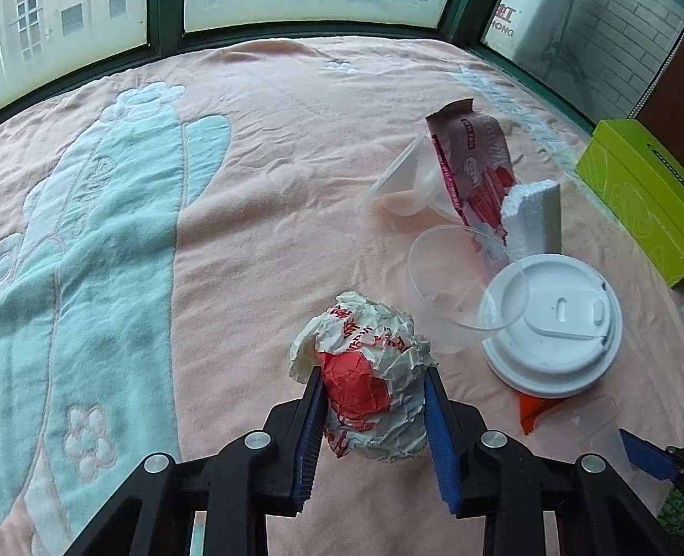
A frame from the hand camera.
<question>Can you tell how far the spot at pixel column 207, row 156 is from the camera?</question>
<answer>25.5cm</answer>
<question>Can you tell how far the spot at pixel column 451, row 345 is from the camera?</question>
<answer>18.9cm</answer>
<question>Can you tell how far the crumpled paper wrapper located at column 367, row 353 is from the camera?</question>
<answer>10.5cm</answer>
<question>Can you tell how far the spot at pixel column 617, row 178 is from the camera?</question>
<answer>30.3cm</answer>
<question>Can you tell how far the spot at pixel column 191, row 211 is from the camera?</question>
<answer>21.3cm</answer>
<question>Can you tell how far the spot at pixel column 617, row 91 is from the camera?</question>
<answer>73.8cm</answer>
